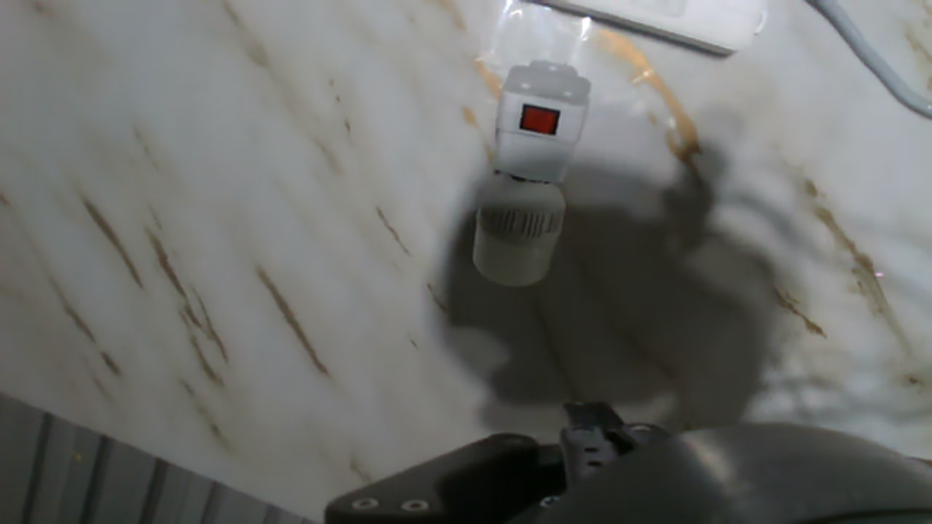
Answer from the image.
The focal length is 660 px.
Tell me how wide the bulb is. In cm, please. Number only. 5
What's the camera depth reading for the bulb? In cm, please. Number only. 36
